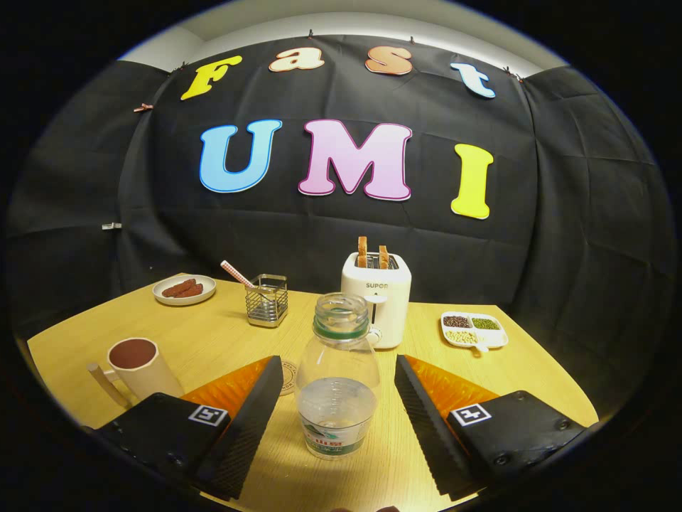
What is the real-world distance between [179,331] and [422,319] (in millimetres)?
544

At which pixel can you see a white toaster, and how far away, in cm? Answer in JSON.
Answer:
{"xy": [376, 299], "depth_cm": 34.6}

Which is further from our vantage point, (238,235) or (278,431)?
(238,235)

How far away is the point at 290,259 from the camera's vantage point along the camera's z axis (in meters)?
0.71

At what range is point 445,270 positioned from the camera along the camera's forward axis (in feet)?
2.28

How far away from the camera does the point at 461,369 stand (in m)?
0.31

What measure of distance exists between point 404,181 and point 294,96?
53.1 centimetres

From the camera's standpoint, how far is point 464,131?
2.032ft

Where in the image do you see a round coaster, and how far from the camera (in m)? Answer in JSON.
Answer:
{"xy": [288, 377], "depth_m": 0.277}

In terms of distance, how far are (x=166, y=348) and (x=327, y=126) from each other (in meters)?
0.79

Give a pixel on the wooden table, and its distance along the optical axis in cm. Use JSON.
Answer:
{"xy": [521, 370], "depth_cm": 27.5}

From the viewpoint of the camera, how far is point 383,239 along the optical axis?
0.68 m

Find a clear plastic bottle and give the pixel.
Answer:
(337, 373)

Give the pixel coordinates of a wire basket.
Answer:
(266, 300)

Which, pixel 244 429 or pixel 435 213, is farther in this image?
pixel 435 213

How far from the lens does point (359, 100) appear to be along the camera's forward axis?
0.62 m

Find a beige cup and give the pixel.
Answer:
[138, 367]

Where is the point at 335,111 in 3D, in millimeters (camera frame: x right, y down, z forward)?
(-18, -550, 629)

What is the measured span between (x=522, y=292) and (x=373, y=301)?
791 mm

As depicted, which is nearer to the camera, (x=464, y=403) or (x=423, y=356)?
(x=464, y=403)

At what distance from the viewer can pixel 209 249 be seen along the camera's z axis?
2.451 ft

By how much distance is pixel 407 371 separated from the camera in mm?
115

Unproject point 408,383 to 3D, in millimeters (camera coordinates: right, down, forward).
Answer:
(37, 81, 107)
